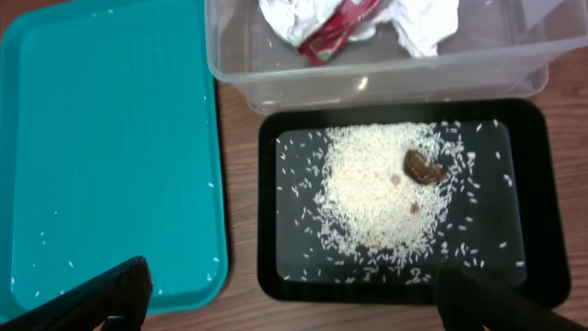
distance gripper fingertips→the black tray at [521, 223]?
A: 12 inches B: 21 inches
A
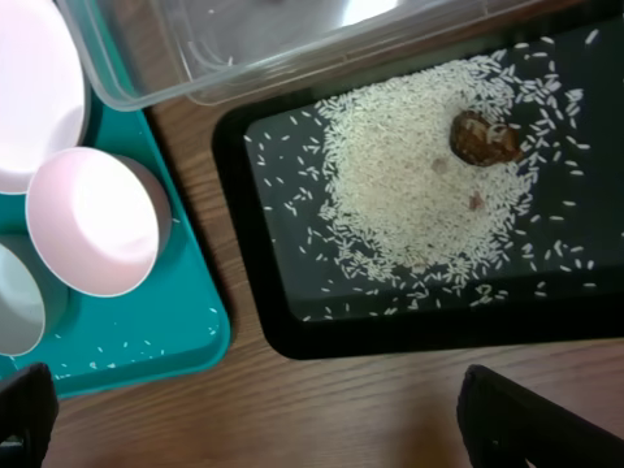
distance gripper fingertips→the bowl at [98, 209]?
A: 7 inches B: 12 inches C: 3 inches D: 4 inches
B
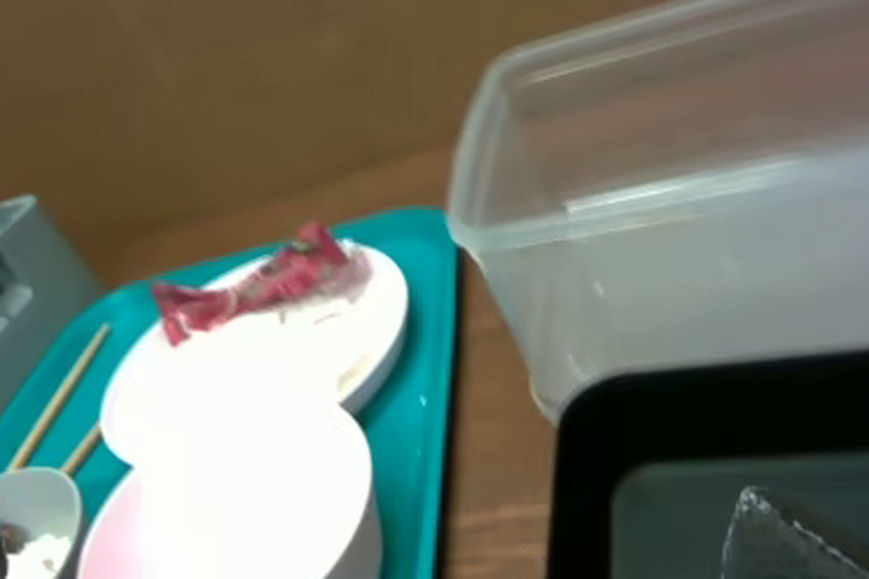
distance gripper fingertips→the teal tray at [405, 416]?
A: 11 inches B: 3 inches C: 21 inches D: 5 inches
A
